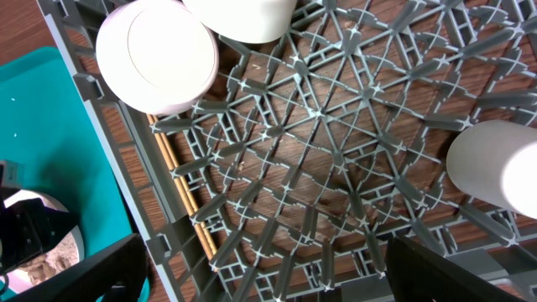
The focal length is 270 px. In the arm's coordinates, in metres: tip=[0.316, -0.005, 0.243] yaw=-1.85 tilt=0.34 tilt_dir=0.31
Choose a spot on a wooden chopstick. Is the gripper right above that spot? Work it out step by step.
Wooden chopstick: at (207, 247)
Going straight down, the gripper lands at: (306, 150)
Offset right in the picture: about -0.120 m
Offset up in the picture: about -0.127 m
Picture right, in the arm's axes = (cos(yaw), sin(yaw)) = (cos(-1.85), sin(-1.85)) = (-0.276, -0.961)
Picture up, in the arm's axes = (-sin(yaw), cos(yaw)) = (0.961, -0.276)
Move = offset right * picture right + offset up * picture up = -0.120 * (-0.276, -0.961) + (-0.127) * (0.961, -0.276) = (-0.089, 0.150) m
Goal = tip + move = (0.316, -0.005) + (-0.089, 0.150) = (0.227, 0.145) m
Distance to move = sqrt((-0.089)^2 + 0.150^2) = 0.174 m
Lined up (within 0.02 m)? 0.174 >= 0.02, so no
